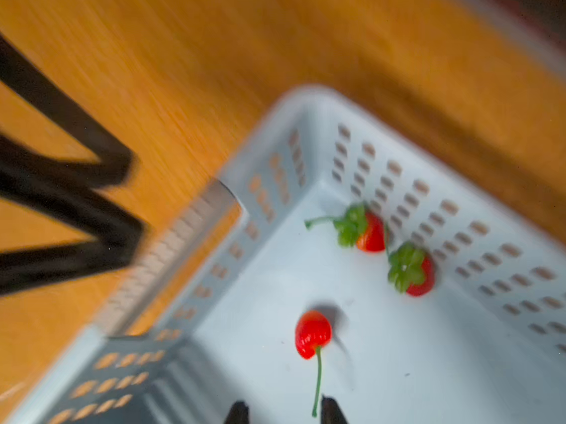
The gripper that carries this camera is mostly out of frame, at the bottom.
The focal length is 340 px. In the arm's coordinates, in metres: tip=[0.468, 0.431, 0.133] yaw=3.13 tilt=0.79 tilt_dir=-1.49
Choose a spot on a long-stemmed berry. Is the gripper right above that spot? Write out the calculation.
Long-stemmed berry: pixel (313, 335)
Where the gripper would land: (273, 420)
Gap right in the image ≈ 0.014 m
Gap up in the image ≈ 0.024 m
Image right, in the arm's axes = (cos(yaw), sin(yaw)) = (cos(3.13), sin(3.13)) = (-1.000, 0.012)
Image up, in the arm's axes = (-sin(yaw), cos(yaw)) = (-0.012, -1.000)
Move = gap right × image right + gap up × image up = 0.014 × (-1.000, 0.012) + 0.024 × (-0.012, -1.000) = (-0.014, -0.024) m
Goal = tip + move = (0.468, 0.431) + (-0.014, -0.024) = (0.454, 0.407) m
Distance to move = √((-0.014)² + (-0.024)²) = 0.028 m
Lined up (within 0.02 m)? 0.028 ≥ 0.02, so no
